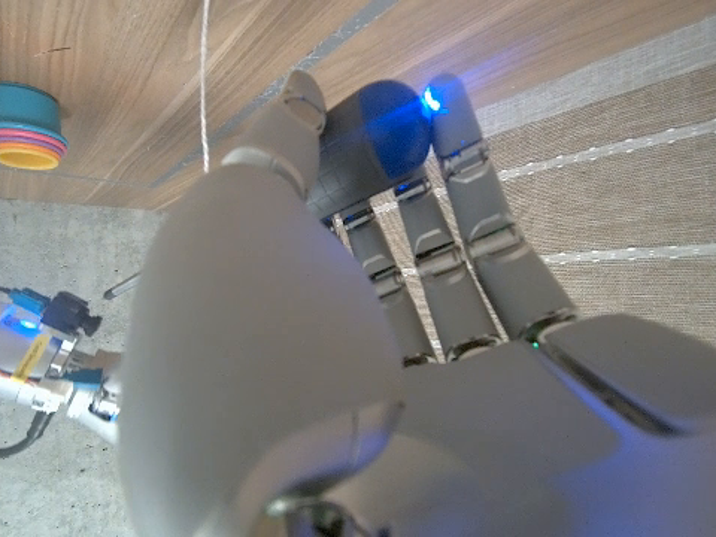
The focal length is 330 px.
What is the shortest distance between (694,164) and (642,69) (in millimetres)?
103

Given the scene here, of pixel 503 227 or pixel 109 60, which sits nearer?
pixel 503 227

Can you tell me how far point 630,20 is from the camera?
0.347 metres

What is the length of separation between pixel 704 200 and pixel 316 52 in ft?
1.280

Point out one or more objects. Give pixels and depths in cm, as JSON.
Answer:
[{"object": "stacking cups", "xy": [23, 127], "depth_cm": 29.5}]

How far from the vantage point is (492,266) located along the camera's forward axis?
107mm

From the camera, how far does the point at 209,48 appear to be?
301 millimetres

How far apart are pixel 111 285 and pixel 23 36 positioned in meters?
0.690

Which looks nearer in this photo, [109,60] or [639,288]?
[109,60]

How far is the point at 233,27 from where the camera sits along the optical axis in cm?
28.1

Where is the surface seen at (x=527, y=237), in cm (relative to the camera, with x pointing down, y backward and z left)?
(-3.4, -45.3, -20.9)

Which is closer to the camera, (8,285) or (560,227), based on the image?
(560,227)

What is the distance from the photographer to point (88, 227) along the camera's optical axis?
0.767 m

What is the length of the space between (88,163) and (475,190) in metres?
0.659

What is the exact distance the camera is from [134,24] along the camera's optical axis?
0.850 ft

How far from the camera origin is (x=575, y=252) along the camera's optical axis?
42.4 cm

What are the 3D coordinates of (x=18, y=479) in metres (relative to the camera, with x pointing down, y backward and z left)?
(0.419, -0.601, 0.733)

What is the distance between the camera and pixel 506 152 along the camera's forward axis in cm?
46.8
